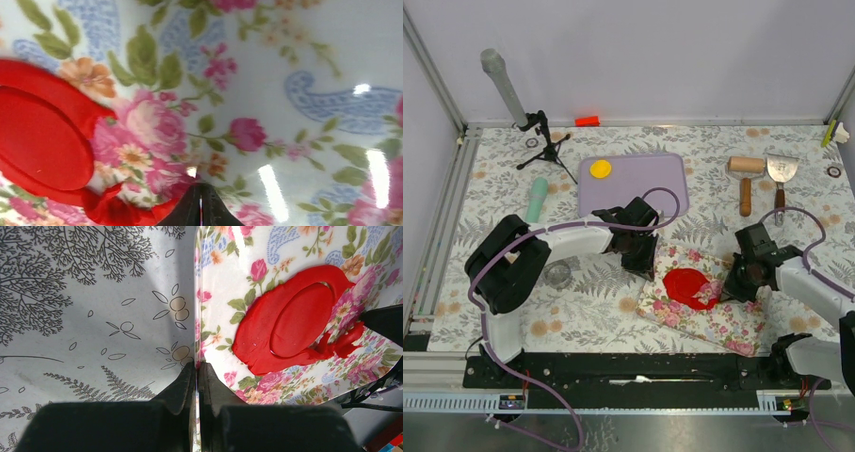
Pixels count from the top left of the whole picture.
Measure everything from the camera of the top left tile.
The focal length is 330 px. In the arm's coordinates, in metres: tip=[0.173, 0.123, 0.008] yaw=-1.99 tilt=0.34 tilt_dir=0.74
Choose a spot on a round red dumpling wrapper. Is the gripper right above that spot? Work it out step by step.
Round red dumpling wrapper: pixel (37, 137)
Going straight down, the gripper lands at: (203, 187)
Gap right in the image ≈ -0.083 m
Gap up in the image ≈ 0.014 m
Image right, in the arm's axes = (cos(yaw), sin(yaw)) = (cos(-1.99), sin(-1.99)) = (-0.407, -0.913)
Image up, in the arm's axes = (-sin(yaw), cos(yaw)) = (0.913, -0.407)
Move = gap right × image right + gap up × image up = -0.083 × (-0.407, -0.913) + 0.014 × (0.913, -0.407) = (0.047, 0.070) m
Target = tip + move = (0.173, 0.123) + (0.047, 0.070) = (0.220, 0.193) m
Distance to move = √(0.047² + 0.070²) = 0.084 m
Lined up (within 0.02 m)? 0.084 ≥ 0.02, so no
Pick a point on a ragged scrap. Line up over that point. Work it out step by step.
Ragged scrap: pixel (116, 211)
Going straight down, the gripper lands at: (203, 187)
Gap right in the image ≈ -0.049 m
Gap up in the image ≈ -0.031 m
Image right, in the arm's axes = (cos(yaw), sin(yaw)) = (cos(-1.99), sin(-1.99)) = (-0.407, -0.913)
Image up, in the arm's axes = (-sin(yaw), cos(yaw)) = (0.913, -0.407)
Move = gap right × image right + gap up × image up = -0.049 × (-0.407, -0.913) + (-0.031) × (0.913, -0.407) = (-0.008, 0.057) m
Target = tip + move = (0.173, 0.123) + (-0.008, 0.057) = (0.165, 0.180) m
Distance to move = √((-0.008)² + 0.057²) = 0.058 m
Lined up to begin with (within 0.02 m)? 0.058 ≥ 0.02, so no
